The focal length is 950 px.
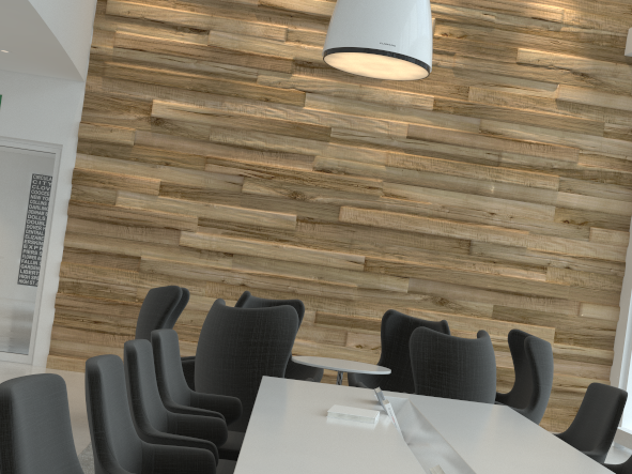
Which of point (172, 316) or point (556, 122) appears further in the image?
point (556, 122)

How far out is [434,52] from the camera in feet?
34.5

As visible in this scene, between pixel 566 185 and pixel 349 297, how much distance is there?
8.95 feet

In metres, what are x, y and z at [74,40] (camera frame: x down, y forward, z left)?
(-1.87, 9.44, 2.30)

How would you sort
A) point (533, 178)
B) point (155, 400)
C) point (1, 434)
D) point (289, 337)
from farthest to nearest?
1. point (533, 178)
2. point (289, 337)
3. point (155, 400)
4. point (1, 434)

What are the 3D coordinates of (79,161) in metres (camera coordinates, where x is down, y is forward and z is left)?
(-0.81, 10.54, 2.53)

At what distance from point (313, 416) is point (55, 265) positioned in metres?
6.84

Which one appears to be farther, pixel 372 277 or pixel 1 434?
pixel 372 277

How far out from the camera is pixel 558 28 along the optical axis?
1052cm

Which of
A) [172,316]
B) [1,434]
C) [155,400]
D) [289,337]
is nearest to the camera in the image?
[1,434]

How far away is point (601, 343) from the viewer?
10366mm

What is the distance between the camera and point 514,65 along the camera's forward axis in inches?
413

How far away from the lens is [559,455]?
402cm

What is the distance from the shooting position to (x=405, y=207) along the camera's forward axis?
1043 centimetres

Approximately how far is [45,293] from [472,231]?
4.67m

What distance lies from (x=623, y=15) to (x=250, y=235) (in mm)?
4838

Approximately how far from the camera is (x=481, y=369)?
20.3 feet

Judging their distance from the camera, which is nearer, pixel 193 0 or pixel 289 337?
pixel 289 337

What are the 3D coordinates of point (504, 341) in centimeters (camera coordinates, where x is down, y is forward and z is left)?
(116, 1035, -209)

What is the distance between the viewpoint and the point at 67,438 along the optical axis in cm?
294

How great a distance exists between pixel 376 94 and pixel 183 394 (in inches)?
232

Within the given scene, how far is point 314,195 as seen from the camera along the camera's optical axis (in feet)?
34.3

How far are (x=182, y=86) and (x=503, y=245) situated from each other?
3904 millimetres
